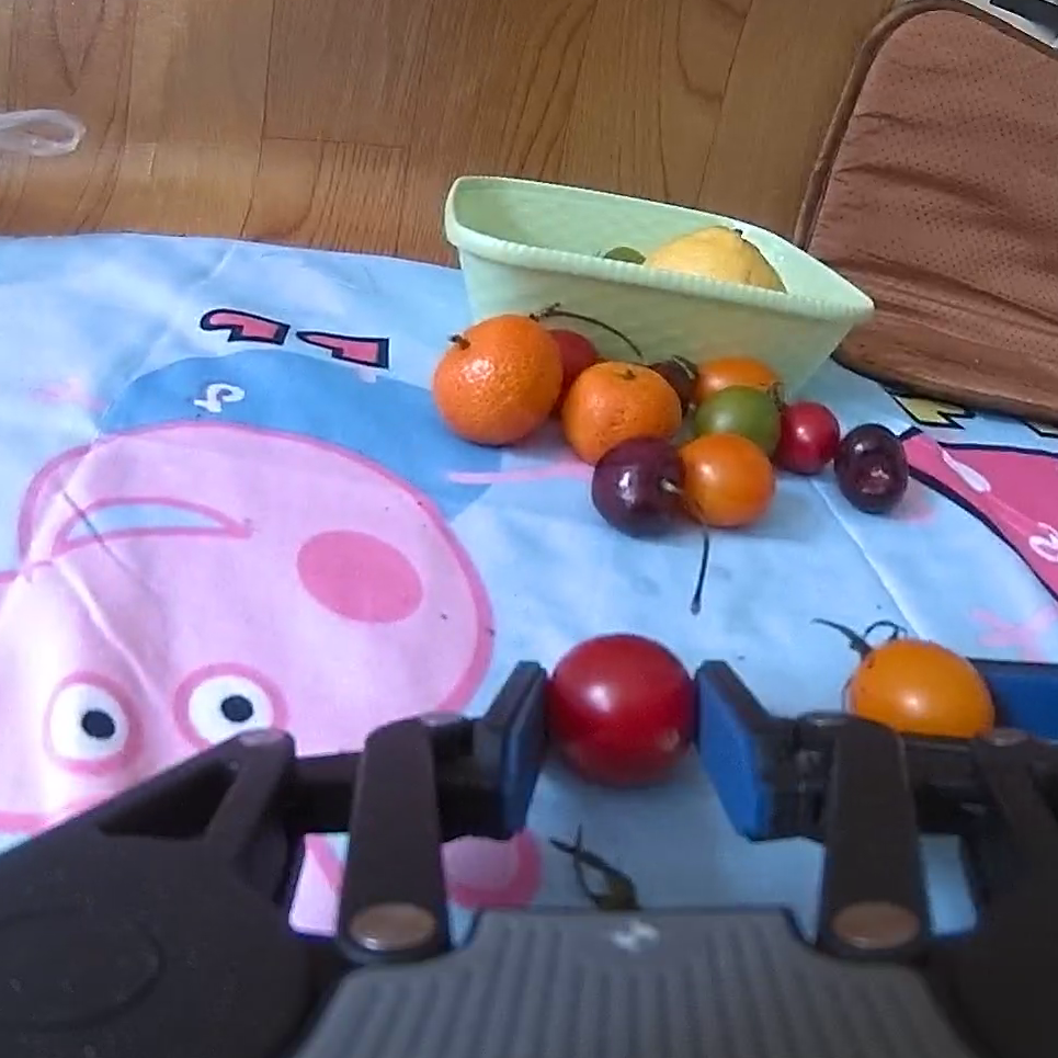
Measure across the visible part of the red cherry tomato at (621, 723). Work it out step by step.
Actual span ≈ 2.9 cm
Edge pixels: (618, 634), (624, 786)
Span in the image = sqrt((624 - 618)^2 + (786 - 634)^2) = 152 px
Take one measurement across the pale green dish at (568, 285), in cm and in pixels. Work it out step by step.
Actual span ≈ 15.3 cm
Edge pixels: (446, 239), (856, 326)
Span in the image = sqrt((856 - 446)^2 + (326 - 239)^2) = 419 px
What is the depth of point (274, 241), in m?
0.384
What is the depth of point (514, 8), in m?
0.380
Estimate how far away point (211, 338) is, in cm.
27.0
